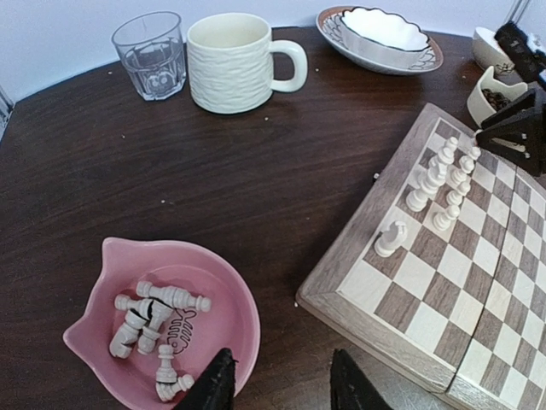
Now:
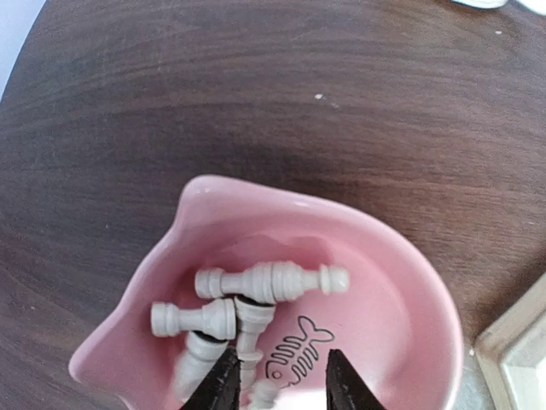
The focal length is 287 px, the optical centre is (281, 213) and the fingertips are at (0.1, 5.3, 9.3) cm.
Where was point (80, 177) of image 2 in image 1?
[48, 277]
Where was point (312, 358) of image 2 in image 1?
[189, 328]
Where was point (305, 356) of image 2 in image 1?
[185, 328]
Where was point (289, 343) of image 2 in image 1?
[175, 324]
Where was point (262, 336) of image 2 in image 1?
[161, 324]
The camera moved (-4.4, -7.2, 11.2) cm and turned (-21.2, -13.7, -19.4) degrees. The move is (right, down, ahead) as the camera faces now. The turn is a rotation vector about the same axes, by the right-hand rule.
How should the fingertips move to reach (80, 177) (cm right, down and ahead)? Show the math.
Same point in image 1: (48, 277)
Lens distortion: too large to triangulate
Estimated depth ≈ 14.1 cm
Right of the camera ≈ -11.9 cm
Down from the camera ≈ -2.1 cm
Offset = (right, down, depth) - fingertips = (-11.9, -2.1, 14.1) - (0.1, 5.3, 9.3) = (-12.0, -7.4, 4.8) cm
Between the fingers? no
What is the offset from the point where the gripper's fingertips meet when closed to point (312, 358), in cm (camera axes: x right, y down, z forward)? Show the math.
Same point in image 1: (189, 328)
Lens distortion: noticeable, but triangulation still works here
With the camera's turn undone = (189, 328) rotated by (21.2, 13.7, 19.4) degrees = (251, 193)
Disparity in y = 193 - 358 = -165 px
Pixels from centre = 193 - 213 = -20 px
Depth = (focal length × move down - pixels from centre × move ahead) / disparity = (287 × (-7.2) - (-20) × 11.2) / (-165) = (-2066.4 - (-224)) / (-165) = -1842.4 / (-165) = 11.2 cm
Right of the camera ≈ 1.4 cm
Down from the camera ≈ 6.2 cm
Offset = (right, down, depth) - fingertips = (1.4, 6.2, 11.2) - (0.1, 5.3, 9.3) = (1.3, 0.9, 1.9) cm
Between the fingers? maybe
